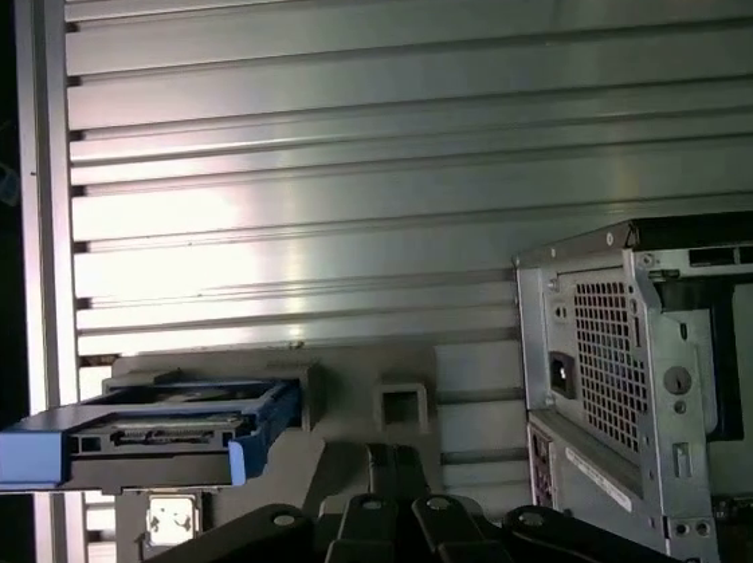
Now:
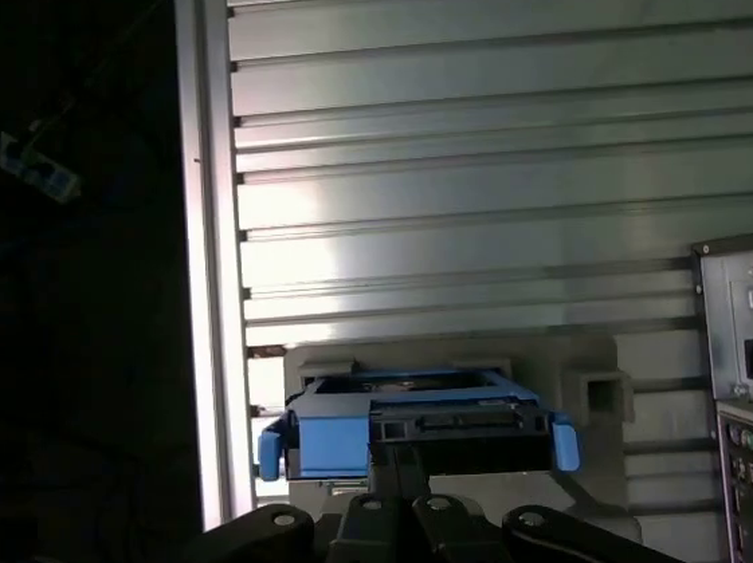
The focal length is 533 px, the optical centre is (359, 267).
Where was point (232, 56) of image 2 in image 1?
[70, 71]
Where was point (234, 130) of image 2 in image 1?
[70, 144]
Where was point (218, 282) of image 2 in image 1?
[54, 292]
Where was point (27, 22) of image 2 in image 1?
out of view
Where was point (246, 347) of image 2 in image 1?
[78, 356]
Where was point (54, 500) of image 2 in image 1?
[5, 502]
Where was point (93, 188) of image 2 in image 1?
hidden
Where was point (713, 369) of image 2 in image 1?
[527, 380]
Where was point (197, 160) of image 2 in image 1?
[34, 173]
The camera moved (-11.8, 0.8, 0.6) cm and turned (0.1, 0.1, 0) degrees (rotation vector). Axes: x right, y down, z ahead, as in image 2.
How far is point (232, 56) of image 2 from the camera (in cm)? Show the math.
In image 1: (70, 71)
Lens distortion: small
With the camera's turn undone = (70, 71) rotated by (-0.1, -0.1, 0) degrees = (69, 72)
Shift in x = 69 - 232 = -163 px
Pixels from centre = 69 - 359 = -290 px
Depth = (focal length * move right - pixels from centre * move ahead) / shift = (533 * (-11.8) - (-290) * 0.6) / (-163) = (-6289.4 - (-174)) / (-163) = -6115.4 / (-163) = 37.5 cm
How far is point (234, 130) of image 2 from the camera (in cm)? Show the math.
In image 1: (70, 144)
Lens distortion: small
With the camera's turn undone = (70, 144) rotated by (-0.1, -0.1, 0) degrees = (69, 145)
Shift in x = 69 - 234 = -165 px
Pixels from centre = 69 - 359 = -290 px
Depth = (focal length * move right - pixels from centre * move ahead) / shift = (533 * (-11.8) - (-290) * 0.6) / (-165) = (-6289.4 - (-174)) / (-165) = -6115.4 / (-165) = 37.1 cm
